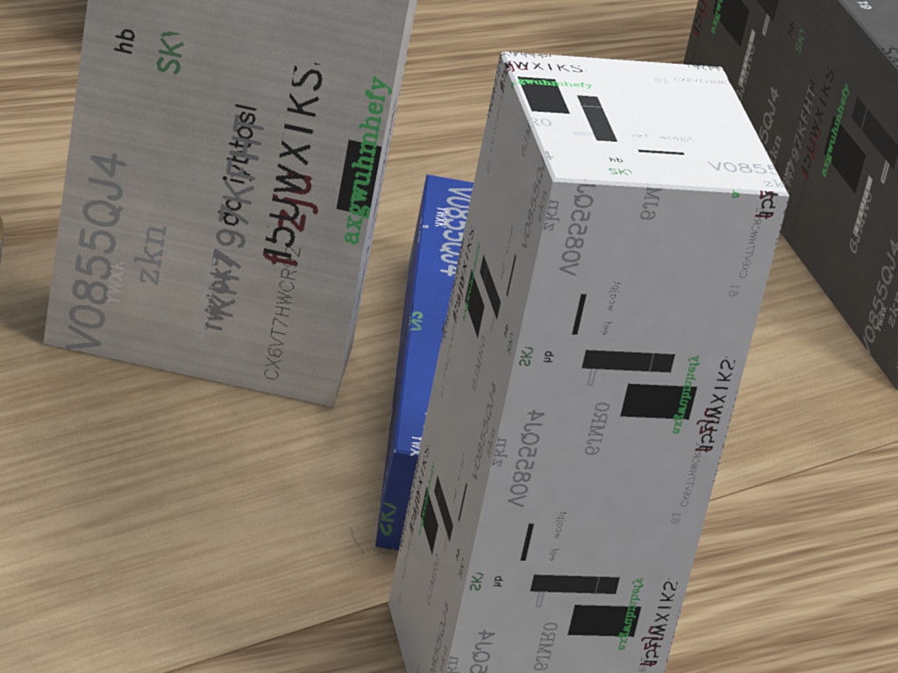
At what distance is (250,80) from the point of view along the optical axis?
1028mm

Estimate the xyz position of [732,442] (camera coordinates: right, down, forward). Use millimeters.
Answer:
(95, 36, 1110)

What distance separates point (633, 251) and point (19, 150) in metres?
0.395

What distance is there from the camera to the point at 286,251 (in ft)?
3.468

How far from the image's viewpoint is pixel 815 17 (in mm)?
1209

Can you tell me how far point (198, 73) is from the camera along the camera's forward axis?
1029 millimetres

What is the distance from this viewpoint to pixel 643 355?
0.880 metres

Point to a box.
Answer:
(585, 368)

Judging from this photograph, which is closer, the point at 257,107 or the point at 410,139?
the point at 257,107

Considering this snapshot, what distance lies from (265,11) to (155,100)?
0.048m

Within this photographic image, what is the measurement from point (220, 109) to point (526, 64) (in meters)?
0.166

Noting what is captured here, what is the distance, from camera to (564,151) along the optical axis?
85.8 centimetres

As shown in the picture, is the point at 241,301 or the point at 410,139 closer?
the point at 241,301

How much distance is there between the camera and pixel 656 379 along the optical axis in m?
0.885

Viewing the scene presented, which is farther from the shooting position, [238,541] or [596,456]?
[238,541]

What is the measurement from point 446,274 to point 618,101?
21.9 cm

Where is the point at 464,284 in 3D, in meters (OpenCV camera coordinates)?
(0.004, -0.015, 0.928)

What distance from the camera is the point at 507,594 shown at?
0.916 metres
